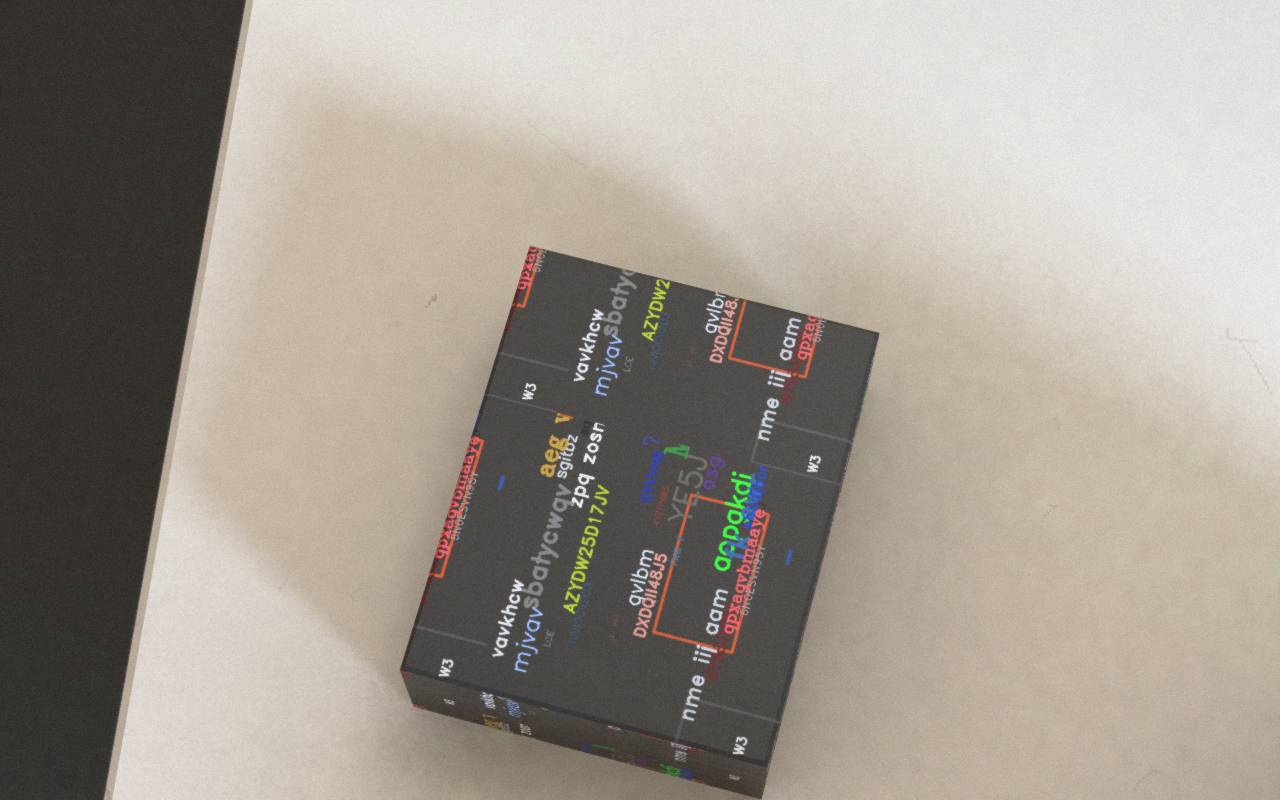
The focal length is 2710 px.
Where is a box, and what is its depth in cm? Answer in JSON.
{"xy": [641, 521], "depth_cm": 48.4}
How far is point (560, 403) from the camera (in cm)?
49.2
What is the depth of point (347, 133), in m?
0.543
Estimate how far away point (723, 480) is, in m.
0.487
